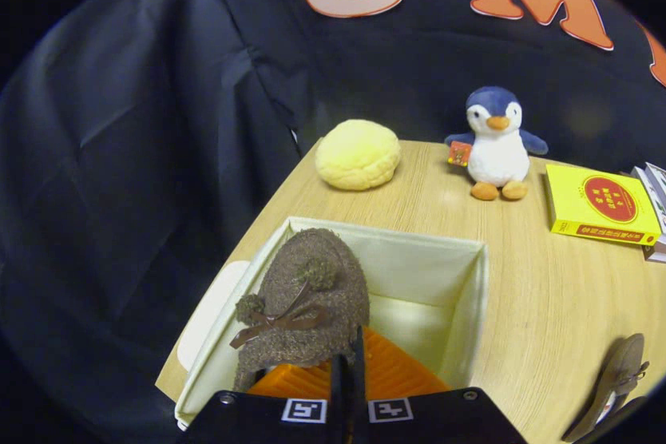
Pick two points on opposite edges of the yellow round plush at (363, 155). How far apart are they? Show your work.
Physical size ≈ 15.8 cm
Edges: (315, 155), (401, 155)
Size in pixels = 401 - 315 = 86 px
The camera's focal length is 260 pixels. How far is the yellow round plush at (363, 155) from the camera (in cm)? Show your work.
Distance from the camera = focal length × physical size / size in pixels = 260 × 15.8 / 86 = 47.8 cm
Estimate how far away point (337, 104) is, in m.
0.753
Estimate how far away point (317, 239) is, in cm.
15.9
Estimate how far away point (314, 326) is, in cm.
11.3
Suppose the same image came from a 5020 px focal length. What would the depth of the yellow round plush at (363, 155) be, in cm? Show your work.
Distance from the camera = focal length × physical size / size in pixels = 5020 × 15.8 / 86 = 922.3 cm
